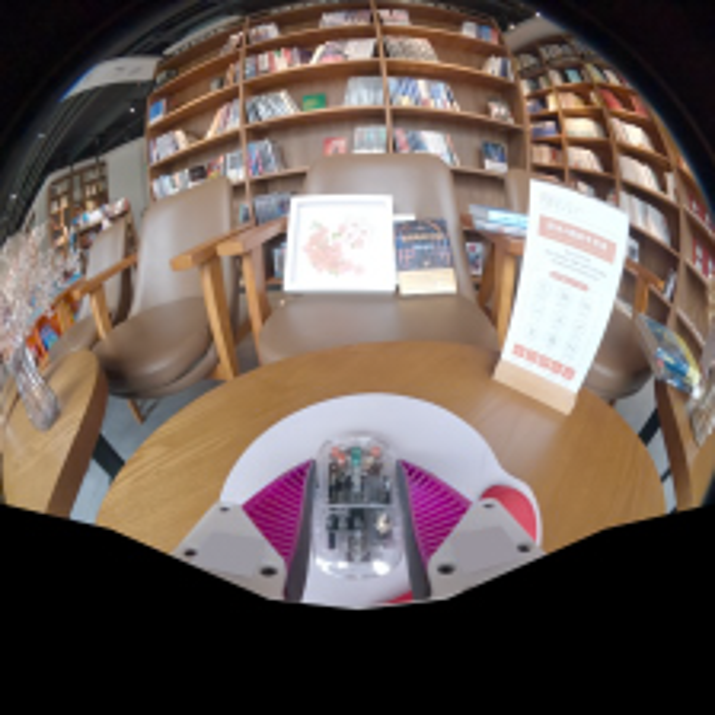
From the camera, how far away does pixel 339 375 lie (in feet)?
1.043

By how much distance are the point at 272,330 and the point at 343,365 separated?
1.057 feet

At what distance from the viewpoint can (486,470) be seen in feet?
0.661

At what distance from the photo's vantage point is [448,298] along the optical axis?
0.693 metres

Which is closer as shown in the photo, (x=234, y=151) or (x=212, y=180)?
(x=212, y=180)

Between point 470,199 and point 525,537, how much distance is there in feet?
7.001

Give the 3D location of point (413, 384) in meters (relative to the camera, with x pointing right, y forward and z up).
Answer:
(0.061, 0.300, -0.031)

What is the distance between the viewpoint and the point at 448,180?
70.6 cm

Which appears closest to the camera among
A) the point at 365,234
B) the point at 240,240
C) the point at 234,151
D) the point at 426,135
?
the point at 240,240

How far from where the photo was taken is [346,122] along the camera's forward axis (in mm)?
1400

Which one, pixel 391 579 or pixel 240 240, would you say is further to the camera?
pixel 240 240

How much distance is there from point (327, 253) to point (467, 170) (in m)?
1.293

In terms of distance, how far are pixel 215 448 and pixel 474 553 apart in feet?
0.808

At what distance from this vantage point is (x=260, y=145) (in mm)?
1303

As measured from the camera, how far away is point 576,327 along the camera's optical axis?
0.211m

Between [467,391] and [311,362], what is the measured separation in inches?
7.36

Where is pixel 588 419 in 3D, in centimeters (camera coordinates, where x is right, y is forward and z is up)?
(26.4, 22.7, -7.2)

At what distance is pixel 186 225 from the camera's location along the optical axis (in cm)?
78.3

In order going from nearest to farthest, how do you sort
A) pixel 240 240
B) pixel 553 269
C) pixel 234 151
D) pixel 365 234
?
1. pixel 553 269
2. pixel 240 240
3. pixel 365 234
4. pixel 234 151

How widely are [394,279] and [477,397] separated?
512 mm

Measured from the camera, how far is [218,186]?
756mm

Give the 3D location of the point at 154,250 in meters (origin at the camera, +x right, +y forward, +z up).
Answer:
(-0.779, 0.798, 0.407)

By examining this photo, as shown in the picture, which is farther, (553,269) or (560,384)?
(560,384)
